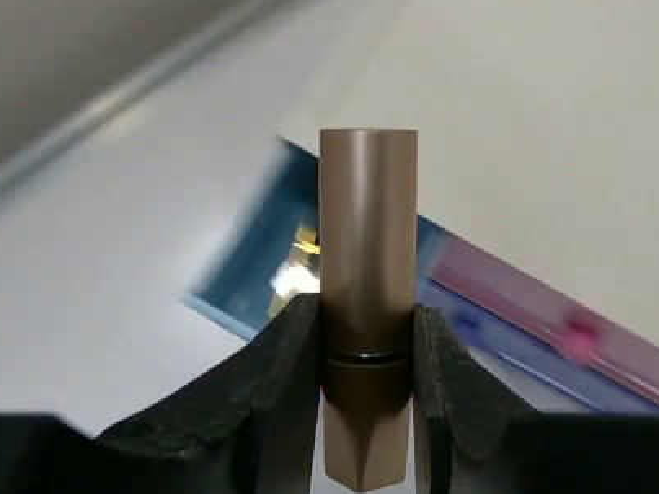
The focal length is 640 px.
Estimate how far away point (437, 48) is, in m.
0.28
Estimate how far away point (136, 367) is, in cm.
38.0
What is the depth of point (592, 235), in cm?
25.9
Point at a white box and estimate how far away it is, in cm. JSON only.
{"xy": [605, 127], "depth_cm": 27.3}
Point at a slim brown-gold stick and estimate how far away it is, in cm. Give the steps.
Position in the image: (367, 274)
Edges: (367, 129), (367, 491)
Span in the image = 491 - 129 = 362 px
Physical span ≈ 7.8 cm
Depth = focal length * physical span / span in the image = 640 * 7.8 / 362 = 13.8 cm
